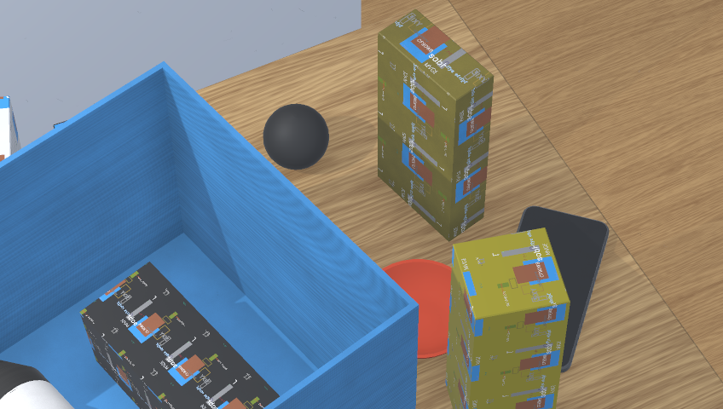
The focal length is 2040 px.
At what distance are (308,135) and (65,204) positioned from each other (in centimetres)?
24.6

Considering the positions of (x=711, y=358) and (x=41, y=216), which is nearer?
(x=41, y=216)

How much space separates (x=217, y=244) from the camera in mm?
1701

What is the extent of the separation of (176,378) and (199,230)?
0.602 feet

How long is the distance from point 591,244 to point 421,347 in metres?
0.178

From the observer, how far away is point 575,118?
286.5cm

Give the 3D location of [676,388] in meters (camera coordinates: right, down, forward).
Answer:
(0.256, 0.150, 1.661)

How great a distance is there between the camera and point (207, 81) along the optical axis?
2.180 metres

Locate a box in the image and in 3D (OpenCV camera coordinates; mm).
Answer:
(433,123), at (58, -65, 1651)

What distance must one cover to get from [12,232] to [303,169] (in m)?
0.311

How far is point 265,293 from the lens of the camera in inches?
65.85

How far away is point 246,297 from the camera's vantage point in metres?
1.713

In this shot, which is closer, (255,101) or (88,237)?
(88,237)

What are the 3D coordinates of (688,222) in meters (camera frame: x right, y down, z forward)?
(0.441, 0.025, 2.755)

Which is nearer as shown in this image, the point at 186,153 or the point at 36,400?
the point at 36,400

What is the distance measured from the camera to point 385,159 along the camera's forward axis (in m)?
1.761

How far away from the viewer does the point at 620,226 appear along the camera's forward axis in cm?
275.3

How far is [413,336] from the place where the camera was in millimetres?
1475
